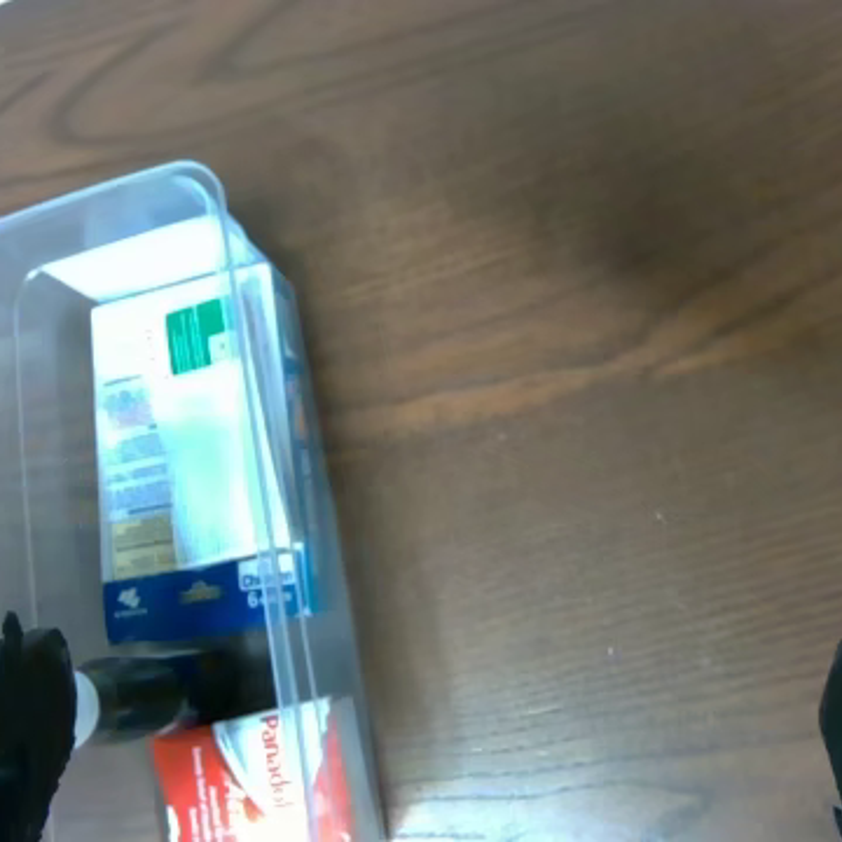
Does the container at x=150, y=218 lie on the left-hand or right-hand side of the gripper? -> left
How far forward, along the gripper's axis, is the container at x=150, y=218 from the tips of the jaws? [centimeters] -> about 27.1 centimetres
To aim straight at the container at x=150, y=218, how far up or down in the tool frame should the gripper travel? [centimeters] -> 1.2 centimetres up
